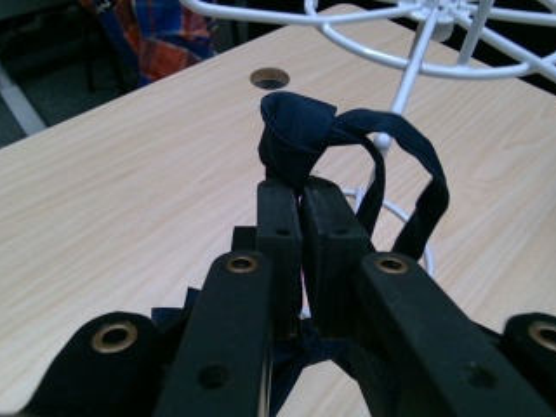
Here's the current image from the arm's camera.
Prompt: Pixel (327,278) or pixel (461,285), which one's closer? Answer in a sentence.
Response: Pixel (327,278) is the nearer one.

